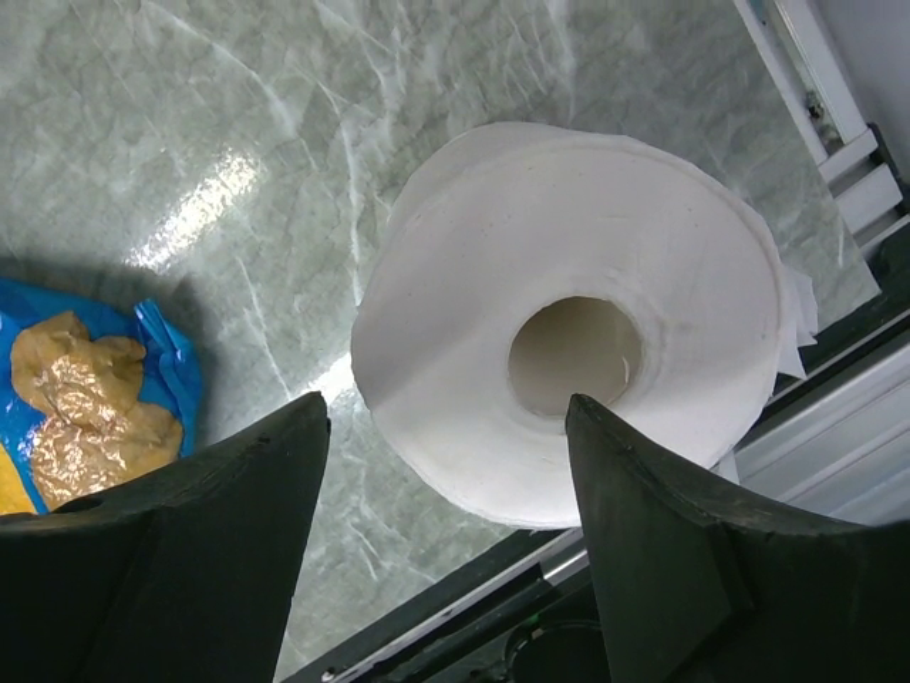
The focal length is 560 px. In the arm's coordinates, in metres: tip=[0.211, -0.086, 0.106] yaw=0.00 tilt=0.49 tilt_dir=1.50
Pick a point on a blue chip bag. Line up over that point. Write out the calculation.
Blue chip bag: pixel (172, 380)
Where the gripper would land: (445, 407)
Offset right in the image ≈ -0.112 m
Offset up in the image ≈ -0.027 m (as if seen from straight overhead; perspective puts the point's pixel above the landing spot)
Image right, in the arm's axes = (cos(yaw), sin(yaw)) = (cos(0.00), sin(0.00)) = (1.000, 0.000)
Image up, in the arm's axes = (-sin(yaw), cos(yaw)) = (0.000, 1.000)
Move = offset right × image right + offset up × image up = -0.112 × (1.000, 0.000) + (-0.027) × (0.000, 1.000) = (-0.112, -0.027) m
New position = tip + move = (0.211, -0.086) + (-0.112, -0.027) = (0.099, -0.113) m
Length of the move = √((-0.112)² + (-0.027)²) = 0.115 m
Lined up already (within 0.02 m)? 0.115 ≥ 0.02, so no
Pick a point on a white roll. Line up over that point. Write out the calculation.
White roll: pixel (558, 262)
Where the gripper would land: (445, 407)
Offset right in the image ≈ 0.027 m
Offset up in the image ≈ 0.040 m
Image right, in the arm's axes = (cos(yaw), sin(yaw)) = (cos(0.00), sin(0.00)) = (1.000, 0.000)
Image up, in the arm's axes = (-sin(yaw), cos(yaw)) = (0.000, 1.000)
Move = offset right × image right + offset up × image up = 0.027 × (1.000, 0.000) + 0.040 × (0.000, 1.000) = (0.027, 0.040) m
New position = tip + move = (0.211, -0.086) + (0.027, 0.040) = (0.238, -0.046) m
Length of the move = √(0.027² + 0.040²) = 0.048 m
Lined up already (within 0.02 m)? 0.048 ≥ 0.02, so no
